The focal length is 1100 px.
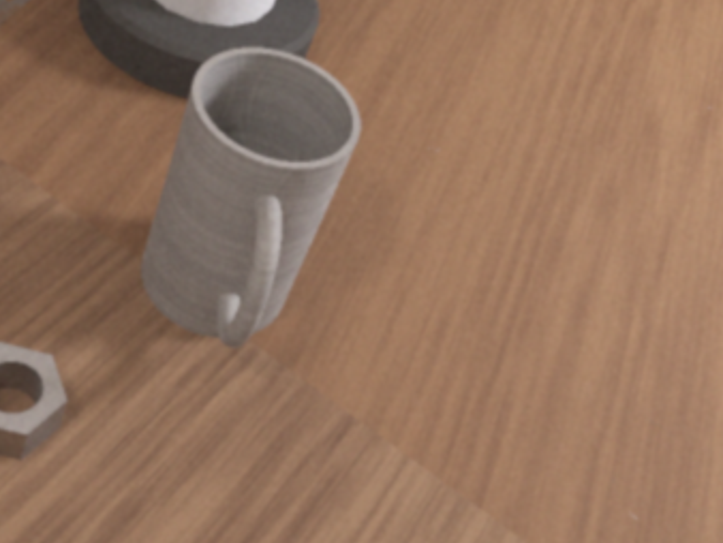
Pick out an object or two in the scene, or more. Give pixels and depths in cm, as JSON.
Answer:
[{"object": "nut", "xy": [18, 377], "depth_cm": 44.5}, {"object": "mug", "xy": [247, 191], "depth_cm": 43.2}]

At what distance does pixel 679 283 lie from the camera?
2.090 ft

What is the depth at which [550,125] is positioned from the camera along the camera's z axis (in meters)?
0.695

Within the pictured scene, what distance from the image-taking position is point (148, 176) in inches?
21.83

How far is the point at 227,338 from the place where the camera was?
1.484ft

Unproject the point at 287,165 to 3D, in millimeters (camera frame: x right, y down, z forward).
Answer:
(-29, -41, 423)

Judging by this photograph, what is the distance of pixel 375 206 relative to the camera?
59.6cm

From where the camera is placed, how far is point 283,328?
0.521 m

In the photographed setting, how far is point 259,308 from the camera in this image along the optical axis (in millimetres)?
431

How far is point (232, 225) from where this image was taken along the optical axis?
0.447 m
